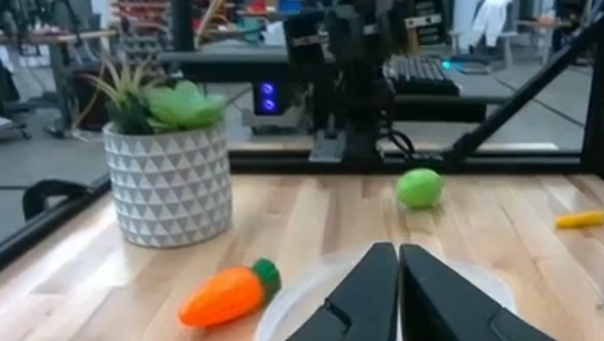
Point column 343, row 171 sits 79.6cm from the camera.
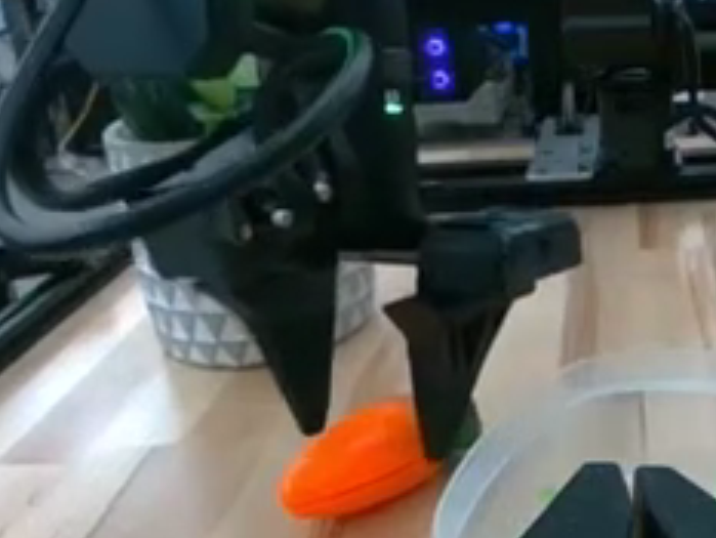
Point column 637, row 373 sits 45.7cm from the camera.
